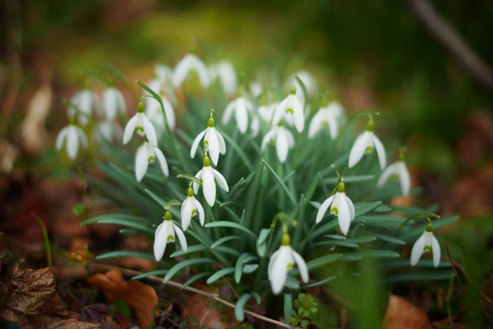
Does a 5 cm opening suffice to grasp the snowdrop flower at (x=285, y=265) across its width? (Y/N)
Y
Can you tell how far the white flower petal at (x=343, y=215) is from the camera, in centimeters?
29.2 cm
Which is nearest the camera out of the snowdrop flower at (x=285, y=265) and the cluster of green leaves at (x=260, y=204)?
The snowdrop flower
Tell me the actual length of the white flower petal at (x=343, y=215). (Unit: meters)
0.021 m
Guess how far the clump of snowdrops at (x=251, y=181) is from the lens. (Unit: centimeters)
32.3 cm
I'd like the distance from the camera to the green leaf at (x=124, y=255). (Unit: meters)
0.330 m
